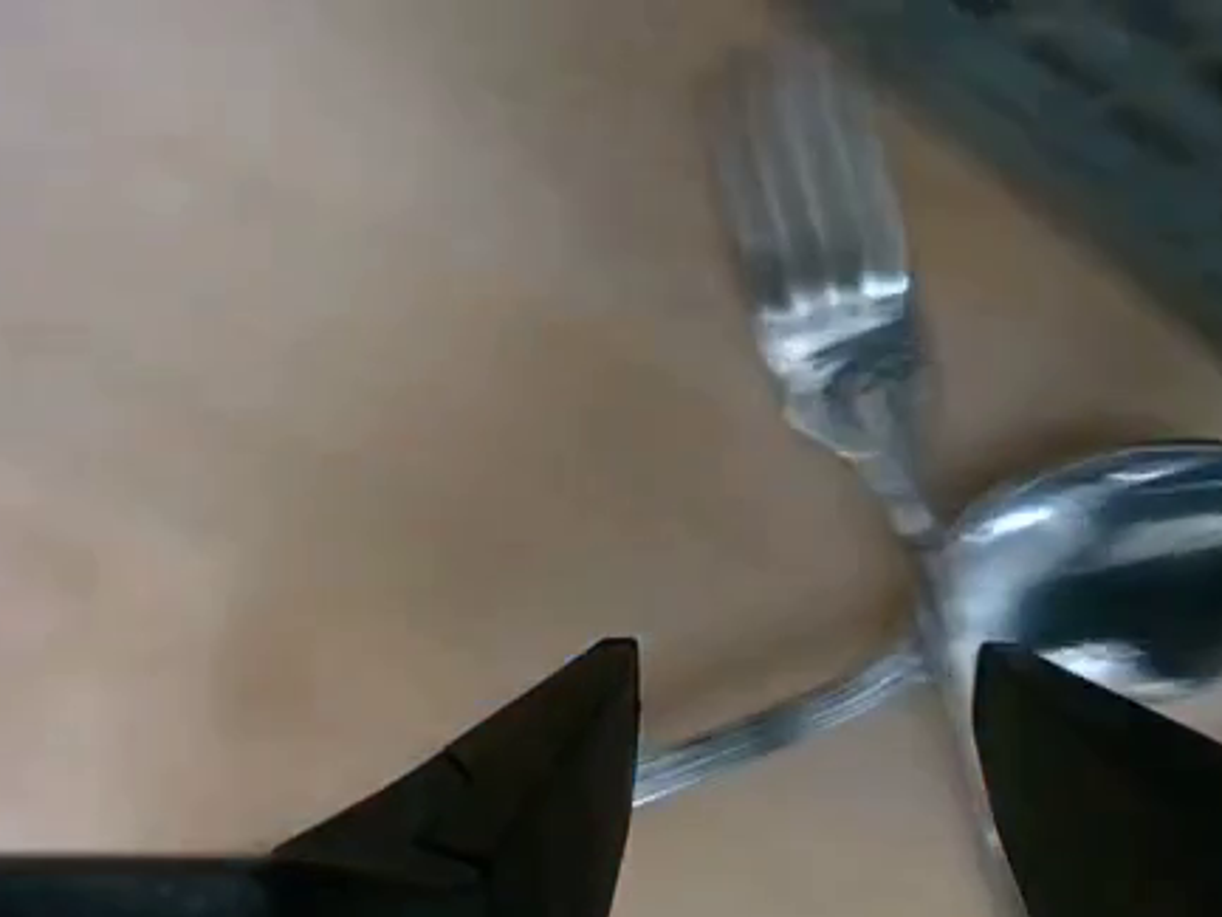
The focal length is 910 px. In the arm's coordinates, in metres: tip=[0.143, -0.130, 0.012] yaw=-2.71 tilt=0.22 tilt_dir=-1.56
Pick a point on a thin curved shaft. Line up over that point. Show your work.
Thin curved shaft: at (675, 766)
Spot straight below the gripper: (783, 613)
Gap right in the image ~ -0.016 m
Gap up in the image ~ -0.022 m
Image right, in the arm's axes = (cos(yaw), sin(yaw)) = (cos(-2.71), sin(-2.71)) = (-0.908, -0.418)
Image up, in the arm's axes = (-sin(yaw), cos(yaw)) = (0.418, -0.908)
Move = gap right * image right + gap up * image up = -0.016 * (-0.908, -0.418) + (-0.022) * (0.418, -0.908) = (0.005, 0.027) m
Goal = tip + move = (0.143, -0.130) + (0.005, 0.027) = (0.148, -0.103) m
Length of the move = sqrt(0.005**2 + 0.027**2) = 0.027 m
Lined up to begin with (within 0.02 m)? 0.027 >= 0.02, so no
